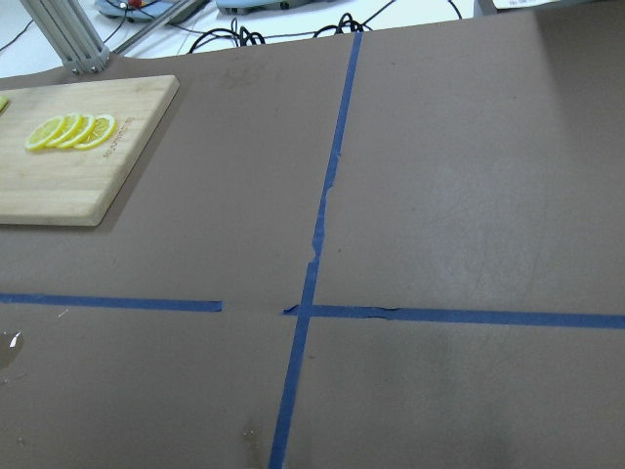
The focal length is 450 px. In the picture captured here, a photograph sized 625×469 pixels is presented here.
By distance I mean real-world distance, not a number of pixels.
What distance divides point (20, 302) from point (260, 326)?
24.7 cm

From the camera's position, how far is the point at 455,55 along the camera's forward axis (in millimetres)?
511

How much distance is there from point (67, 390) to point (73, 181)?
0.779 feet

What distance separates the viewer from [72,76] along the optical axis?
2.180 ft

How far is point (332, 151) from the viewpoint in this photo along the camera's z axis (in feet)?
1.510

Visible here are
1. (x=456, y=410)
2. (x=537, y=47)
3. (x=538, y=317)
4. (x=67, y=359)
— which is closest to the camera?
(x=456, y=410)

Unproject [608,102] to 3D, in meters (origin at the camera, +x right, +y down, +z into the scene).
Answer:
(0.275, -0.122, 0.419)

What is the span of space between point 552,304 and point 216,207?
0.304 meters

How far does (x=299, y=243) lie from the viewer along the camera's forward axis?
0.397m

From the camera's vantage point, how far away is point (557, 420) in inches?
10.72

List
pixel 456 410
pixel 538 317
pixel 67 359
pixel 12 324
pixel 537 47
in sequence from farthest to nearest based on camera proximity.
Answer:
pixel 537 47
pixel 12 324
pixel 67 359
pixel 538 317
pixel 456 410

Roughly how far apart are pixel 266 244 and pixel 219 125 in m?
0.196

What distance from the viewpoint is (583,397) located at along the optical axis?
0.277 metres

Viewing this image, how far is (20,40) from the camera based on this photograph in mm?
1096

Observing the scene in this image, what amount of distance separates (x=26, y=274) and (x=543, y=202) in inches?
19.08

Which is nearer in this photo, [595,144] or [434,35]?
[595,144]

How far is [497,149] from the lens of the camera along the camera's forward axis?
41.3 centimetres

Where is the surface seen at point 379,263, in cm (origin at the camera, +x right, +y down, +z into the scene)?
(5.3, 2.5, 36.7)

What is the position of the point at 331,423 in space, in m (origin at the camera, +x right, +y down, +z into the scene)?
(0.012, 0.127, 0.300)

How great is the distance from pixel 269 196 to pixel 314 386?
0.637 feet

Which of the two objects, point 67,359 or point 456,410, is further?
point 67,359

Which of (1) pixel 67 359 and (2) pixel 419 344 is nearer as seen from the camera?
(2) pixel 419 344

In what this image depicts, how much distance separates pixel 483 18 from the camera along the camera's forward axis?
0.542 metres
